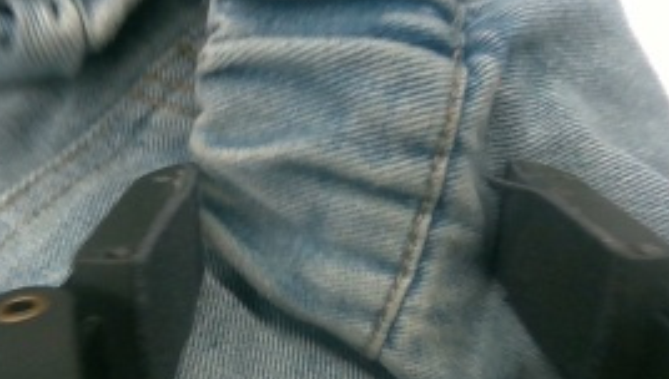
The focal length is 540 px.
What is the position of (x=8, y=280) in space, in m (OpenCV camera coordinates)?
(-0.076, 0.021, 0.122)

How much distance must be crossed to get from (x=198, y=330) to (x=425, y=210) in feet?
0.165

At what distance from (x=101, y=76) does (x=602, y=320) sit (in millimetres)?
142

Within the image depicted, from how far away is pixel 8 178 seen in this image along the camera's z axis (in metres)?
0.140

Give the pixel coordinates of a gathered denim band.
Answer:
[345, 195]

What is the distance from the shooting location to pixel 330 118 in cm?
10.1

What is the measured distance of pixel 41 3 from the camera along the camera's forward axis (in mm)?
120

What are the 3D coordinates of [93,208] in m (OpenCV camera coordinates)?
(-0.061, 0.005, 0.134)

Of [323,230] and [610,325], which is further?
[323,230]

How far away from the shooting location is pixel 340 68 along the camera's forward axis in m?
0.100

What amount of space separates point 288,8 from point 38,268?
8.3cm

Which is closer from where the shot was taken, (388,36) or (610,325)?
(610,325)

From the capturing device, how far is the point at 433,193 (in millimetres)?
96

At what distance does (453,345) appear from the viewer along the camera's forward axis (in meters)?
0.095

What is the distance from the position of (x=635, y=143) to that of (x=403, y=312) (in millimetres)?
52

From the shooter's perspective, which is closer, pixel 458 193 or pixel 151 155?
pixel 458 193

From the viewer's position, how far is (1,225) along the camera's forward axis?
132 mm

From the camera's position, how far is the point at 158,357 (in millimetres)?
77
